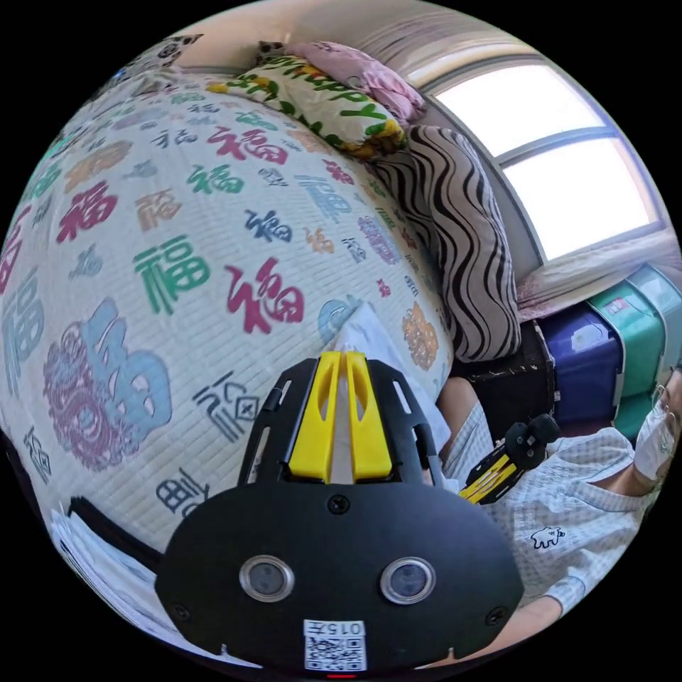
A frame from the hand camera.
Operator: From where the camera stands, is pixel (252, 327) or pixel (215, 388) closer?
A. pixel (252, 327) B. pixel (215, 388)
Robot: B
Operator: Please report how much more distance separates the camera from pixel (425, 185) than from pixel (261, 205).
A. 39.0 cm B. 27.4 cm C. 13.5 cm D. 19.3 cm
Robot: B
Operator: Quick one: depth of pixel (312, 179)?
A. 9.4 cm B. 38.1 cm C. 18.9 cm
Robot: B
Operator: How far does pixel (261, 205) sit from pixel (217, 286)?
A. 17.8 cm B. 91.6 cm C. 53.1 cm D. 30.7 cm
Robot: A
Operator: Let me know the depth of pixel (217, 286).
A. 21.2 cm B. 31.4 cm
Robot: A
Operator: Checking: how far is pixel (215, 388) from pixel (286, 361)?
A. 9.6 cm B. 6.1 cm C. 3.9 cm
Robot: A
